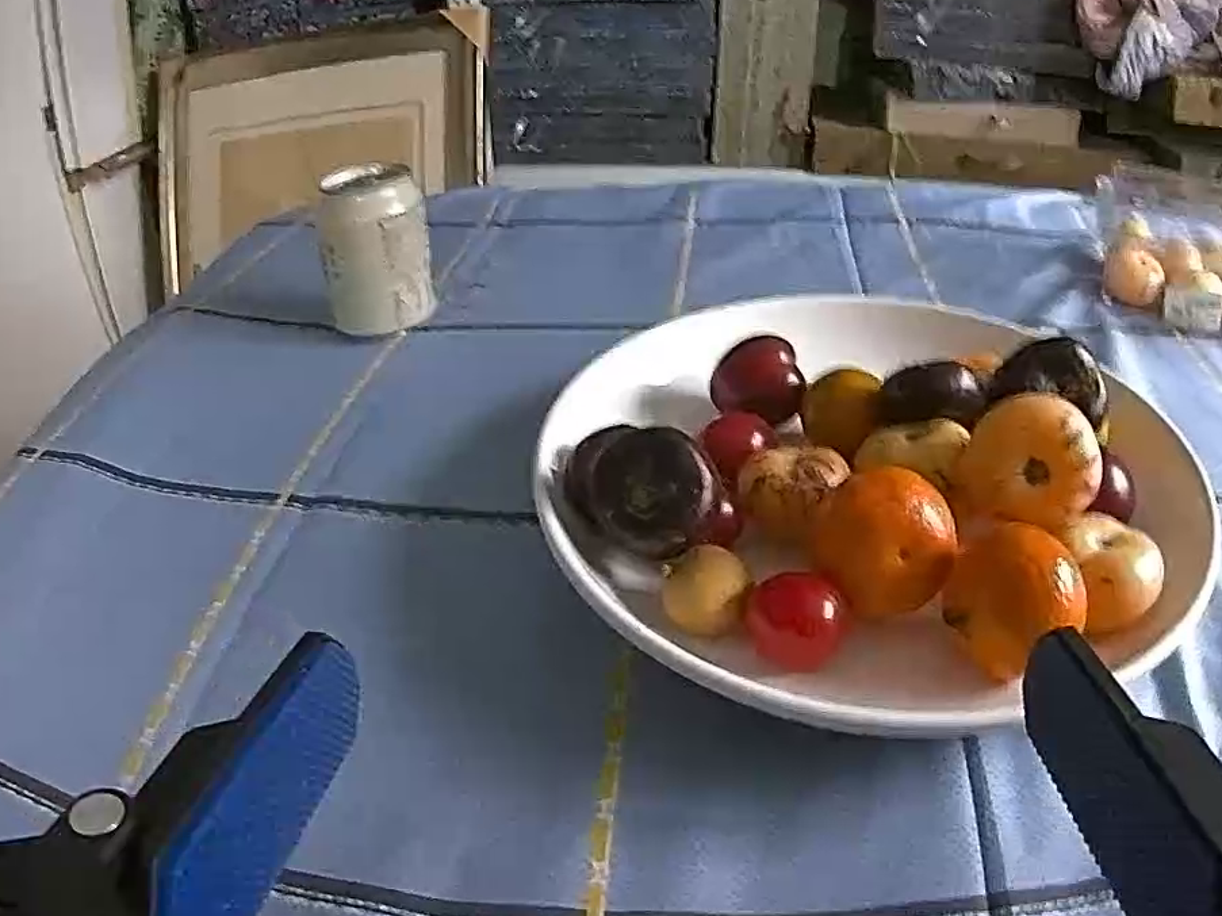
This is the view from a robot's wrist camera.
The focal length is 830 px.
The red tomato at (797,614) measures 3.0 cm across.
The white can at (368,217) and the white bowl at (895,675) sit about 34.8 cm from each other.
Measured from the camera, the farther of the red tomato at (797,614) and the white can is the white can.
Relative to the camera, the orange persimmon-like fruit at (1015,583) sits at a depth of 21.7 cm.
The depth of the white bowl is 23.9 cm.
